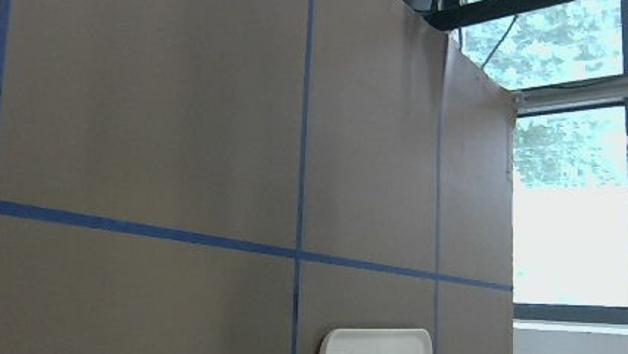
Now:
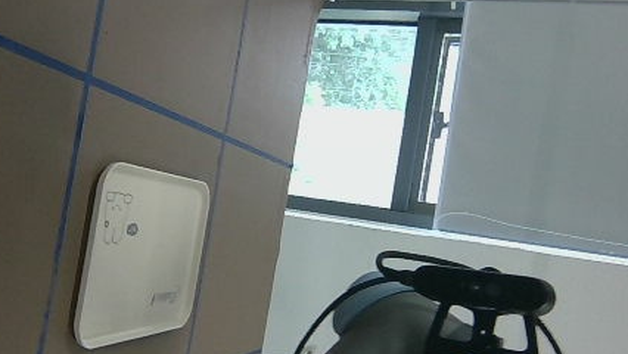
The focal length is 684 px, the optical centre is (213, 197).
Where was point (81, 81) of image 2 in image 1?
[293, 259]
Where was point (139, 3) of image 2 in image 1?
[336, 171]
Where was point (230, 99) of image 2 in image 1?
[437, 236]
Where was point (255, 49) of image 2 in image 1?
[454, 180]
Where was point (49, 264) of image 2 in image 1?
out of view
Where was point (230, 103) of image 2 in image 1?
[437, 241]
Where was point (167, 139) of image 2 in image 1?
[380, 293]
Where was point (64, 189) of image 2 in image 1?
out of view
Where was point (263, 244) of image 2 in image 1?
out of view
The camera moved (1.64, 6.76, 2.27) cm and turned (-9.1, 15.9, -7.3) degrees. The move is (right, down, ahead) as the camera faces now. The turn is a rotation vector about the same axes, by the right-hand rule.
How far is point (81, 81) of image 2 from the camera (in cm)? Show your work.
In image 1: (293, 259)
Lens distortion: small
With the camera's turn undone = (293, 259) rotated by (9.1, -15.9, 7.3) degrees = (100, 147)
Shift in y = 147 - 81 = 66 px
Pixels from centre = 147 - 197 = -50 px
Depth = (focal length · move down - pixels from centre · move ahead) / shift = (684 · 6.76 - (-50) · 2.27) / 66 = (4623.84 - (-113.5)) / 66 = 4737.34 / 66 = 71.8 cm
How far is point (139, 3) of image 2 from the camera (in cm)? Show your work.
In image 1: (336, 171)
Lens distortion: small
With the camera's turn undone = (336, 171) rotated by (9.1, -15.9, 7.3) degrees = (155, 65)
Shift in y = 65 - 3 = 62 px
Pixels from centre = 65 - 197 = -132 px
Depth = (focal length · move down - pixels from centre · move ahead) / shift = (684 · 6.76 - (-132) · 2.27) / 62 = (4623.84 - (-299.64)) / 62 = 4923.48 / 62 = 79.4 cm
